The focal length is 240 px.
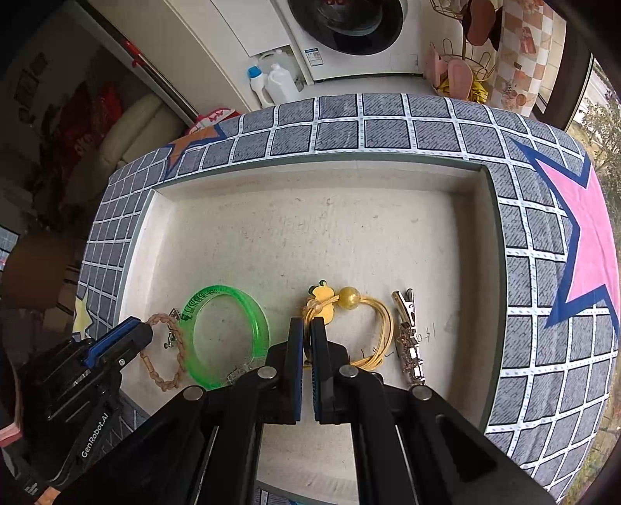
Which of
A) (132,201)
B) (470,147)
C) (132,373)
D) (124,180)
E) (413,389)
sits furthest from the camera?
(124,180)

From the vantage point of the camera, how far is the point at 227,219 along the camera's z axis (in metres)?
0.193

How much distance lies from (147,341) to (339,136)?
22.4 centimetres

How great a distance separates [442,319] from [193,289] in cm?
18.5

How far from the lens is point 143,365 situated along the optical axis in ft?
0.614

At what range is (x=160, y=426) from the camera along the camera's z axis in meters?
0.049

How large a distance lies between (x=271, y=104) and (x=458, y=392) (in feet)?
4.214

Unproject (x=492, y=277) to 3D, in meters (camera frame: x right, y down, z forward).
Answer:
(0.100, 0.007, 0.098)

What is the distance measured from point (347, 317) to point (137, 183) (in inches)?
14.03

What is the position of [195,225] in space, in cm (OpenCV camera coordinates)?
(-10.2, -3.8, 20.6)

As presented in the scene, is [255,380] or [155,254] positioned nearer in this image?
[255,380]

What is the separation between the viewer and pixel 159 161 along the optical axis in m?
0.269

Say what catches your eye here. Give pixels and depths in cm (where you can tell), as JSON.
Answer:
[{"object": "bangle", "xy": [233, 295]}, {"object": "yellow hair tie", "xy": [378, 322]}, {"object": "silver hair clip", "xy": [407, 338], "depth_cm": 11.6}]

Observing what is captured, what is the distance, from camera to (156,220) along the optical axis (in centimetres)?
21.4

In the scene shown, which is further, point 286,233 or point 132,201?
point 132,201

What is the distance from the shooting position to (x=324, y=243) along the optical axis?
0.157 metres

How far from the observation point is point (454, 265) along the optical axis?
12.6 centimetres

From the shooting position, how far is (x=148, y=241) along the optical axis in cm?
20.7
